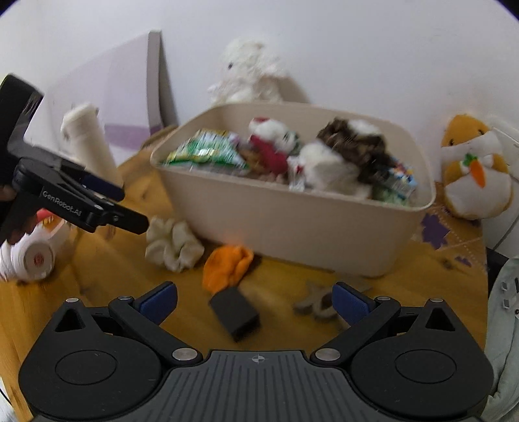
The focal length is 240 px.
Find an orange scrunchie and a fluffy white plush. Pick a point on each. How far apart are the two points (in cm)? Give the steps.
Orange scrunchie: pixel (226, 266), depth ~ 26.3 cm
Fluffy white plush: pixel (251, 70), depth ~ 37.1 cm
Offset across the image ~ 32.5 cm
Depth offset = 37.1 - 26.3 = 10.8 cm
Total distance = sqrt(offset across the image**2 + depth offset**2) = sqrt(32.5**2 + 10.8**2) = 34.2 cm
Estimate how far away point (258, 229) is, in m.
0.240
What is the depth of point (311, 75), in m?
0.404
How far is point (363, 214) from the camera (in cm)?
17.8
